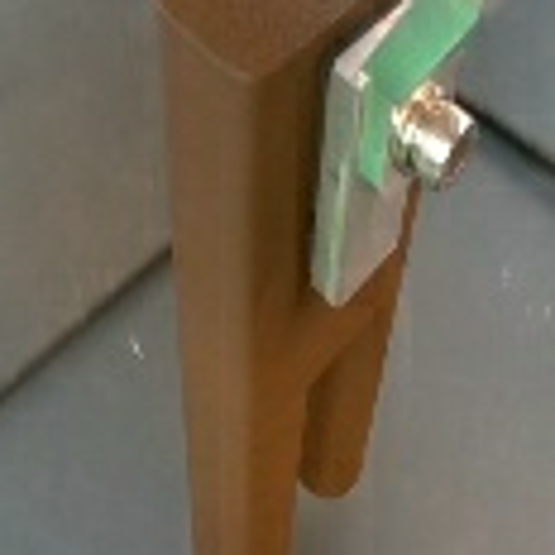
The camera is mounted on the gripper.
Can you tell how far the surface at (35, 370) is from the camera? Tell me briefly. About 30.2 cm from the camera.
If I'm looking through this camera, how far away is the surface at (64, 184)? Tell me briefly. About 30.4 cm.
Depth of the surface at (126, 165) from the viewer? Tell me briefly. The surface at (126, 165) sits about 31.8 cm away.
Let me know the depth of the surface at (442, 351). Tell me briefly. The camera is 30.8 cm from the surface at (442, 351).
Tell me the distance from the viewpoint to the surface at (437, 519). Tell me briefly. It's about 26.8 cm away.
